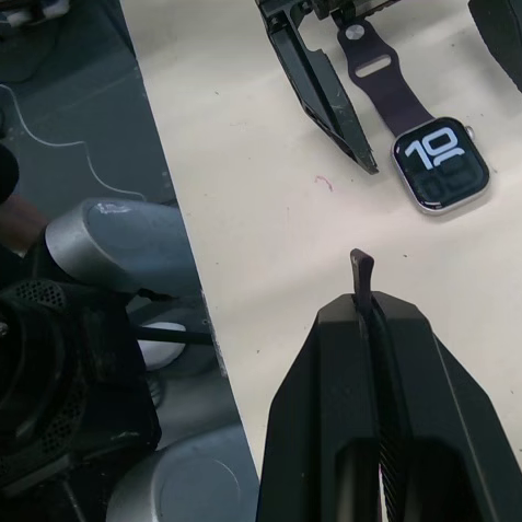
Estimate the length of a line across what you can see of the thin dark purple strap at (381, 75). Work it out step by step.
True size ≈ 2.2 cm
Edges: (361, 88), (399, 66)
Size in pixels = √((399 − 361)² + (88 − 66)²) = 44 px
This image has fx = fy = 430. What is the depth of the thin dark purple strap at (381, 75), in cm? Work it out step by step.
Distance from the camera = focal length × true size / size in pixels = 430 × 2.2 / 44 = 21.5 cm
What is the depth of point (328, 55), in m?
0.23
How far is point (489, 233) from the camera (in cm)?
17.8
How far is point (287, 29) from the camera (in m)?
0.17
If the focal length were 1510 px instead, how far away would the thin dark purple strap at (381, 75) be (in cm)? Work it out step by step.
Distance from the camera = focal length × true size / size in pixels = 1510 × 2.2 / 44 = 75.5 cm
